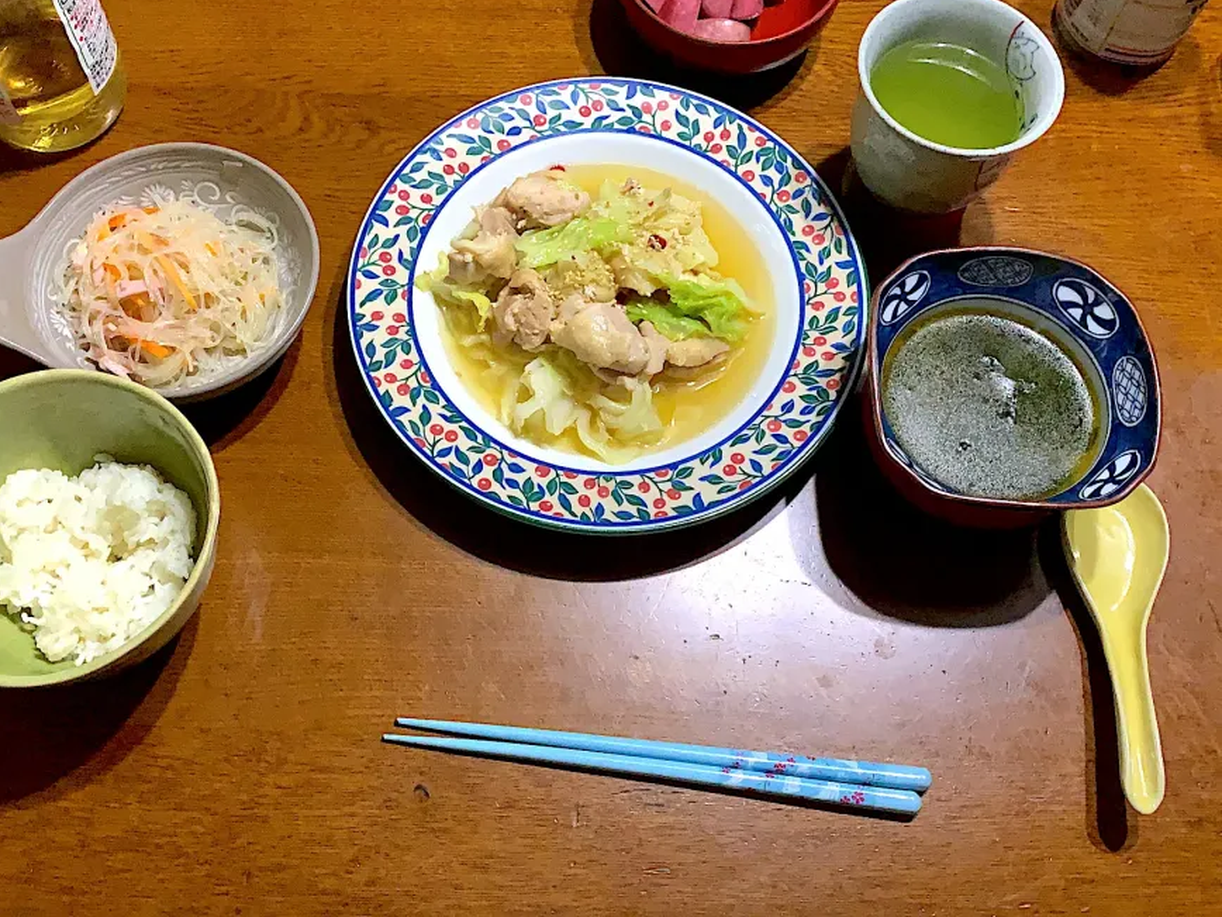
Input: depth from camera for the surface at <1076, 410>
Use m.
Output: 0.565 metres
Input: What's the camera's distance to the green bowl of rice near <69, 447>? Use m.
Output: 0.563 metres
Input: Tell me the distance between the camera and the white ceramic bowl near <137, 182>. Use m.
Output: 0.626 metres
Input: How far is the decorative ceramic plate from me, looking through this camera? Use m.
Output: 0.655 metres
Input: Along the viewing direction, how far away is the chopstick pair? Use m.
Output: 0.541 metres
Input: In terms of distance from the camera, does the surface at <1187, 410> exceed the surface at <552, 4>? Yes or no?
Output: No
Input: What is the direct line distance between the decorative ceramic plate near <631, 142> and the chopstick pair near <686, 764>? Use m.
Output: 0.290 metres
Input: Depth to the yellow ceramic spoon, please. Use m.
Output: 0.554 metres
